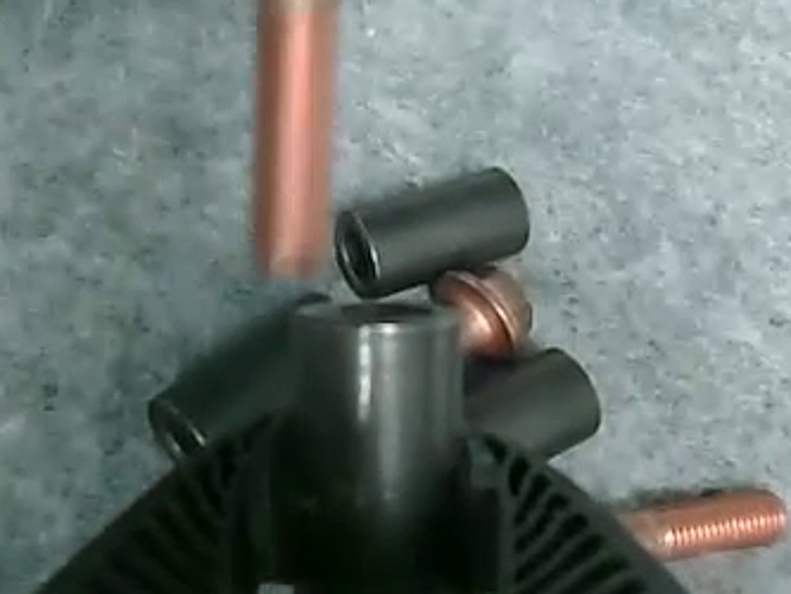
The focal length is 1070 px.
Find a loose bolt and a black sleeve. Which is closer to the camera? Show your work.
Loose bolt: at (694, 521), depth ≈ 18.1 cm
Black sleeve: at (369, 383), depth ≈ 11.2 cm
Compare the depths: 11.2 < 18.1
Closer to the camera: black sleeve
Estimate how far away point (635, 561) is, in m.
0.100
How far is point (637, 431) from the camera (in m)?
0.195
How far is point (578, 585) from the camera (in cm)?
9.8
